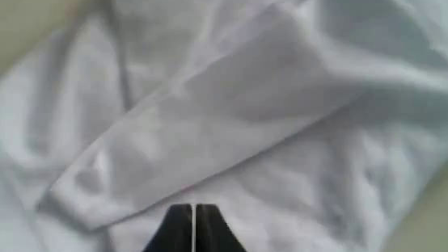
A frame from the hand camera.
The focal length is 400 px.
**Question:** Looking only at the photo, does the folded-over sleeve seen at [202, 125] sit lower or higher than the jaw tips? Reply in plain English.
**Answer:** The folded-over sleeve seen at [202, 125] is higher in the photo.

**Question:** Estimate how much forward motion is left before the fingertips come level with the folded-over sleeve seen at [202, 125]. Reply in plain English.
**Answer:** The folded-over sleeve seen at [202, 125]: 3.3 inches.

